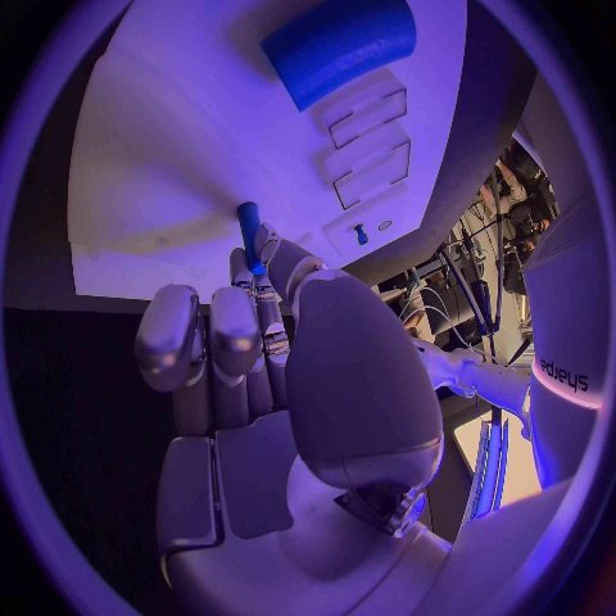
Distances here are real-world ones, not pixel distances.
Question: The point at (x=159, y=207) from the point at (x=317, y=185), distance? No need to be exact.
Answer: approx. 0.13 m

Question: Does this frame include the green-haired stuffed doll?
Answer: no

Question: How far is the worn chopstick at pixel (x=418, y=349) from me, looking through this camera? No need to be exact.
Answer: no worn chopstick in this image

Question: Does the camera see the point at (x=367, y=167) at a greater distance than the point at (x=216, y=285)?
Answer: no

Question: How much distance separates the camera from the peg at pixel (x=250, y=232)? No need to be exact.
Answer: approx. 0.11 m

